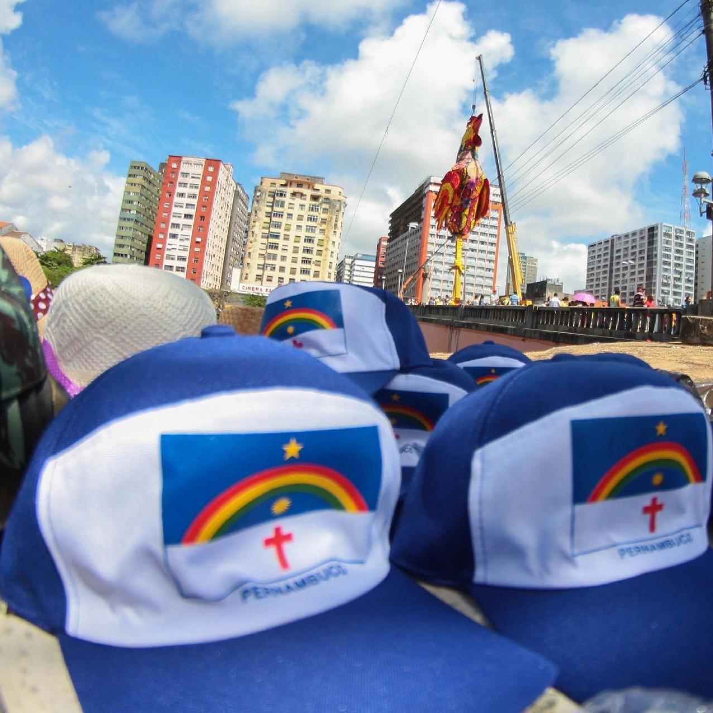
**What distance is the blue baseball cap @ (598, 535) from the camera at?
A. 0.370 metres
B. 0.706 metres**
A. 0.370 metres

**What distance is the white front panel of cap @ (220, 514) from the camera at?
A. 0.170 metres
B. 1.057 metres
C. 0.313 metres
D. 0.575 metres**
C. 0.313 metres

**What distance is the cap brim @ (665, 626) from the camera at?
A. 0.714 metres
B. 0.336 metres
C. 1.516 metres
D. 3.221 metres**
B. 0.336 metres

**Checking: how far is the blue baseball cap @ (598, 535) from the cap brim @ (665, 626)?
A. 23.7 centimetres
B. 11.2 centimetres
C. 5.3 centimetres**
C. 5.3 centimetres

